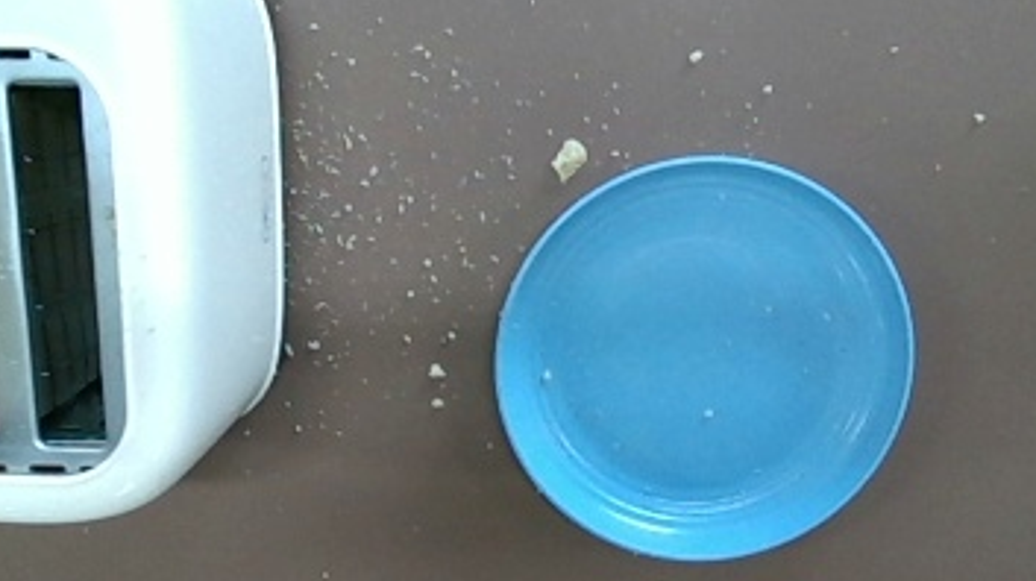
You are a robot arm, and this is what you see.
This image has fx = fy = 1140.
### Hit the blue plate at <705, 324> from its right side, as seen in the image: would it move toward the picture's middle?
Yes.

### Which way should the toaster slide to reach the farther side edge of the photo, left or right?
Right.

